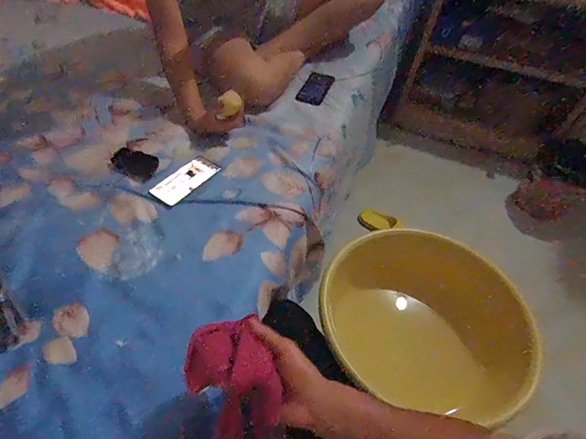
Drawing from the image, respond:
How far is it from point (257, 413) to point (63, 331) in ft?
1.174

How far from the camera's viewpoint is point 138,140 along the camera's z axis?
908mm

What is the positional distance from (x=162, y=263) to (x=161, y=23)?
0.697m

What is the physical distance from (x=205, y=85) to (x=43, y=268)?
2.143 ft

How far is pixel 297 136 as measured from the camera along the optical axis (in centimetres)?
102.1

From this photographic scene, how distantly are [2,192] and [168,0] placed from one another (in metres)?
0.630

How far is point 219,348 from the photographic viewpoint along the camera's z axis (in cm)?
46.4

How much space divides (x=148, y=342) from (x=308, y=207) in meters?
0.438

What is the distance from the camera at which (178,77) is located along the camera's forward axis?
104.0 centimetres

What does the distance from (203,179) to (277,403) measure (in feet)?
1.772

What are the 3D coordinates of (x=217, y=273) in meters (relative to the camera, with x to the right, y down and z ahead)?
(-0.142, 0.100, 0.688)

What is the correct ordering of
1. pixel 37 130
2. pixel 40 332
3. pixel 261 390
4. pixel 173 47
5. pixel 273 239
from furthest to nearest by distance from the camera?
1. pixel 173 47
2. pixel 37 130
3. pixel 273 239
4. pixel 40 332
5. pixel 261 390

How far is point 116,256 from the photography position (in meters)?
0.674

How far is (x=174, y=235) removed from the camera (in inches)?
28.49

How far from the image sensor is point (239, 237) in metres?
0.737

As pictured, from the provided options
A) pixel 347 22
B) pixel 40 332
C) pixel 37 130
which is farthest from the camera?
pixel 347 22

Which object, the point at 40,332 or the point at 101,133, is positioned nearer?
the point at 40,332

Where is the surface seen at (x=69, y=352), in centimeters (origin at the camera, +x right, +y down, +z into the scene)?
(-34.5, 20.4, 55.1)

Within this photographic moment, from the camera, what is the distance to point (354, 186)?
146.3 cm

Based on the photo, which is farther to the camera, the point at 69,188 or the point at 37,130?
the point at 37,130

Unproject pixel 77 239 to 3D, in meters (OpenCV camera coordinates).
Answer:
(-0.413, 0.038, 0.687)

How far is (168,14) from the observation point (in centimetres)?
97.9
